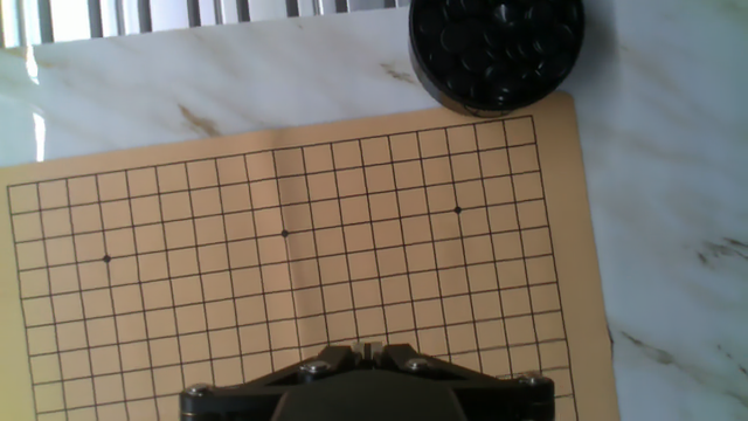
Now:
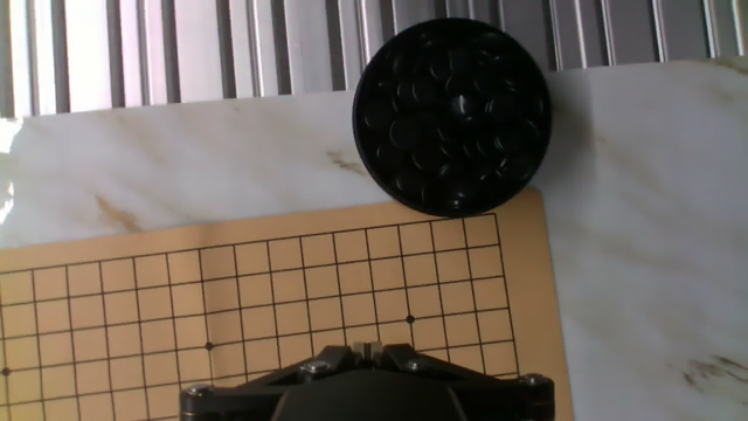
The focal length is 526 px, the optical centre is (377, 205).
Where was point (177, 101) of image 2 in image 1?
[246, 19]
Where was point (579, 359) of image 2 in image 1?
[606, 242]
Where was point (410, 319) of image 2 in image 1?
[458, 210]
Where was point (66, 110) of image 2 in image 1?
[148, 29]
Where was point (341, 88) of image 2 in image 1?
[392, 5]
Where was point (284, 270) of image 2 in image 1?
[346, 169]
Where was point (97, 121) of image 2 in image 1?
[176, 38]
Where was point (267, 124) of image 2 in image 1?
[327, 39]
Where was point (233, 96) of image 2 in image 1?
[295, 14]
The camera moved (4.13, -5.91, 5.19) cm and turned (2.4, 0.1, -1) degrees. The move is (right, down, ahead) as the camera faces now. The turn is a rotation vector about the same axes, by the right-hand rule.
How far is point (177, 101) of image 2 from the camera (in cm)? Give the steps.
In image 1: (246, 19)
Lens distortion: small
Corrected for the turn = (246, 19) rotated by (-2.4, -0.1, 1) degrees = (250, 41)
Shift in x = 250 − 177 = 73 px
Pixels from centre = 250 − 377 = -127 px
Depth = (focal length × move right − pixels from centre × move ahead) / shift = (526 × 4.13 − (-127) × 5.19) / 73 = (2172.38 − (-659.13)) / 73 = 2831.51 / 73 = 38.8 cm
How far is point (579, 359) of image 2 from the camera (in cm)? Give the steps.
In image 1: (606, 242)
Lens distortion: small
Corrected for the turn = (606, 242) rotated by (-2.4, -0.1, 1) degrees = (605, 268)
Shift in y = 268 − 359 = -91 px
Pixels from centre = 268 − 205 = 63 px
Depth = (focal length × move down − pixels from centre × move ahead) / shift = (526 × (-5.91) − 63 × 5.19) / (-91) = (-3108.66 − 326.97) / (-91) = -3435.63 / (-91) = 37.8 cm
